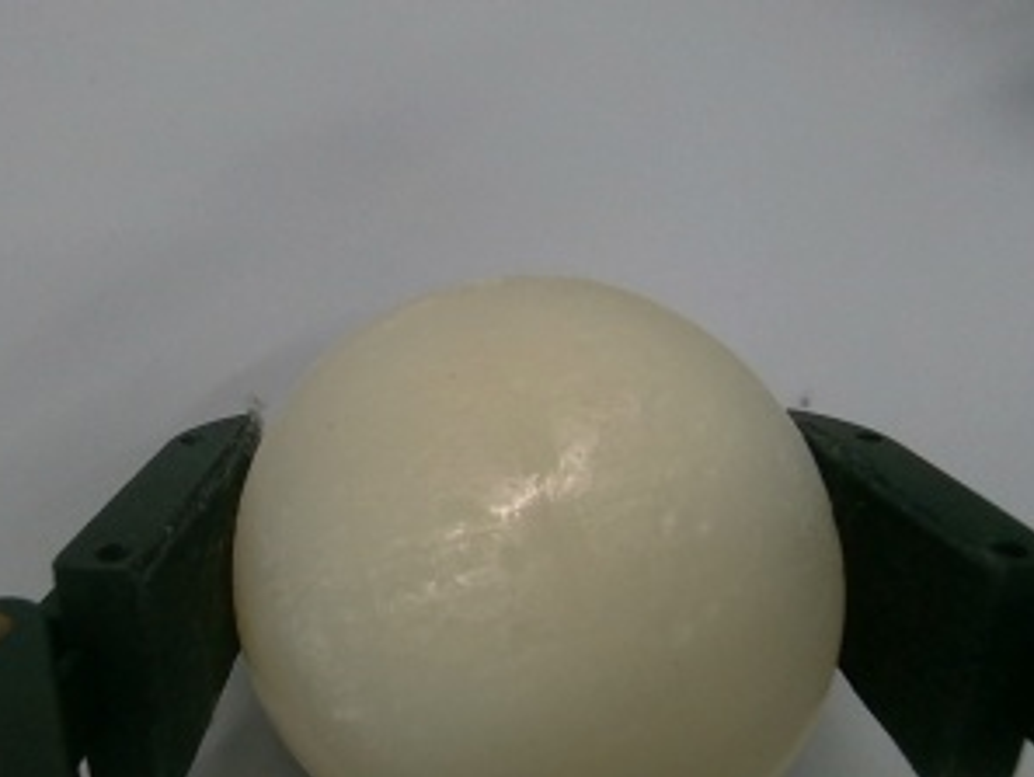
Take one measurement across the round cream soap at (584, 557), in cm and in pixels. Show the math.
Real size ~ 6.0 cm
Edge pixels: (238, 557), (837, 557)
Size in pixels = 837 - 238 = 599 px
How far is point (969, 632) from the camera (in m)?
0.067
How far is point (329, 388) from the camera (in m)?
0.081
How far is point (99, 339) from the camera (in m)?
0.126
